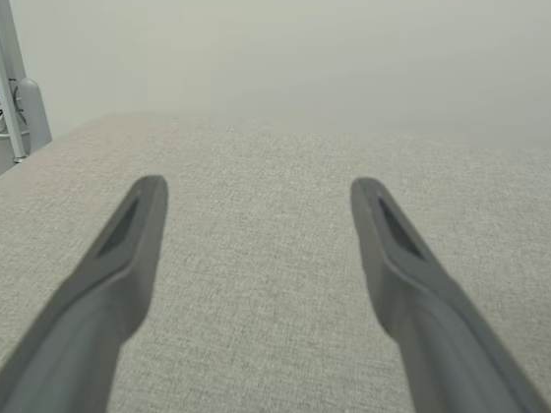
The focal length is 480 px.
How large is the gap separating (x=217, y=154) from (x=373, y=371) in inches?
9.07

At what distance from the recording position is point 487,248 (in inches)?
11.52

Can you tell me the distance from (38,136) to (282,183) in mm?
774

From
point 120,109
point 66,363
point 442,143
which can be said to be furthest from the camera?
point 120,109

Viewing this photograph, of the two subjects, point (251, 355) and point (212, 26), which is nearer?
point (251, 355)

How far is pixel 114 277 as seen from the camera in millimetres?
79

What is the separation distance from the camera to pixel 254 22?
706 mm

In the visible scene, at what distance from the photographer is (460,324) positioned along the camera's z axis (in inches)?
2.82

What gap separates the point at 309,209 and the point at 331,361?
11.9 centimetres

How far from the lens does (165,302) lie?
0.859ft

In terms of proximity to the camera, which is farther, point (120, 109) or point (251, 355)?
point (120, 109)

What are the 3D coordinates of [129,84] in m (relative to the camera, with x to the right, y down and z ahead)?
(-0.257, -0.215, 0.828)

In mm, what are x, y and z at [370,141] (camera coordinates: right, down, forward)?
(86, -59, 431)

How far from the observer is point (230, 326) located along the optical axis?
248 mm

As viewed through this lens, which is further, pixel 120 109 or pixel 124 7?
pixel 120 109

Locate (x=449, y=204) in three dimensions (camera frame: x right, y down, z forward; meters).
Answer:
(0.120, -0.002, 0.334)

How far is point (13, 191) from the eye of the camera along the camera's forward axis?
1.217 feet

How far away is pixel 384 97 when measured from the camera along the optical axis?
72.1 centimetres

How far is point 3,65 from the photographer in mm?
931

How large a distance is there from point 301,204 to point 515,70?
48.2cm

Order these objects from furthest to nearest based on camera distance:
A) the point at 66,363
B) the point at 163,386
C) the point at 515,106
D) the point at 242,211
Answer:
the point at 515,106
the point at 242,211
the point at 163,386
the point at 66,363

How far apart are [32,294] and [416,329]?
25.1 centimetres

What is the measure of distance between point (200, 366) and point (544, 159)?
13.00 inches
